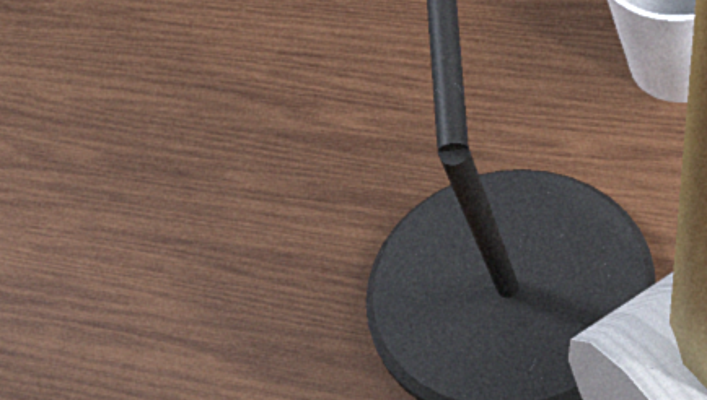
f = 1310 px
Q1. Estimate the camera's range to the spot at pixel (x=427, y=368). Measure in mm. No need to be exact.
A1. The spot at pixel (x=427, y=368) sits about 657 mm away.

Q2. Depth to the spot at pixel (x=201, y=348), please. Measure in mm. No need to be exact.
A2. The depth is 715 mm.

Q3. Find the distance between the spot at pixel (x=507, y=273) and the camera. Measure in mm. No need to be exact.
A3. The camera is 632 mm from the spot at pixel (x=507, y=273).

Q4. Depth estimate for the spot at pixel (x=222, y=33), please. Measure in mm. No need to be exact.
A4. I'd estimate 851 mm.

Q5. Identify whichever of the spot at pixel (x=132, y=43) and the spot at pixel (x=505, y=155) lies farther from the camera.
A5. It would be the spot at pixel (x=132, y=43).

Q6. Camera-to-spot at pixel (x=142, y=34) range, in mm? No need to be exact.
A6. Roughly 866 mm from the viewpoint.

